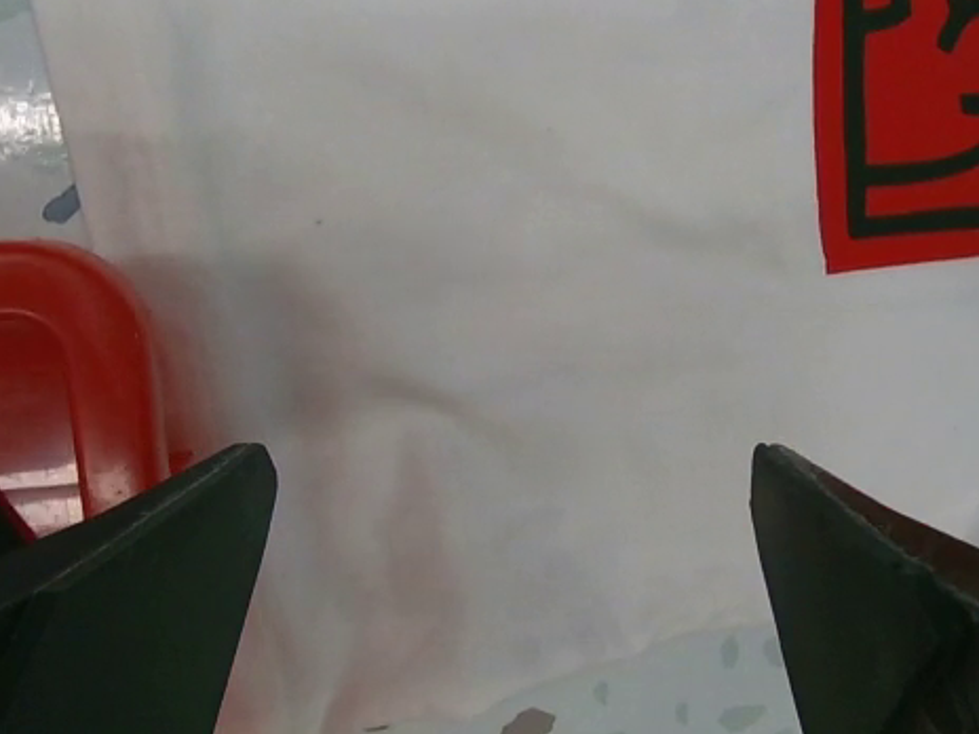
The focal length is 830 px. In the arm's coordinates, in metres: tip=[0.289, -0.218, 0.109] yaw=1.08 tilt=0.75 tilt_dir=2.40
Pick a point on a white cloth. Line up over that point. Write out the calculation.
White cloth: at (435, 98)
Going straight down, the gripper lands at: (445, 372)
Error right in the picture ≈ -0.002 m
Error up in the picture ≈ 0.078 m
Picture right, in the arm's axes = (cos(yaw), sin(yaw)) = (cos(1.08), sin(1.08)) = (0.471, 0.882)
Picture up, in the arm's axes = (-sin(yaw), cos(yaw)) = (-0.882, 0.471)
Move = error right × picture right + error up × picture up = -0.002 × (0.471, 0.882) + 0.078 × (-0.882, 0.471) = (-0.070, 0.035) m
Target = tip + move = (0.289, -0.218) + (-0.070, 0.035) = (0.219, -0.183) m
Length of the move = √((-0.070)² + 0.035²) = 0.078 m
Lined up before the move (within 0.02 m)? 0.078 ≥ 0.02, so no
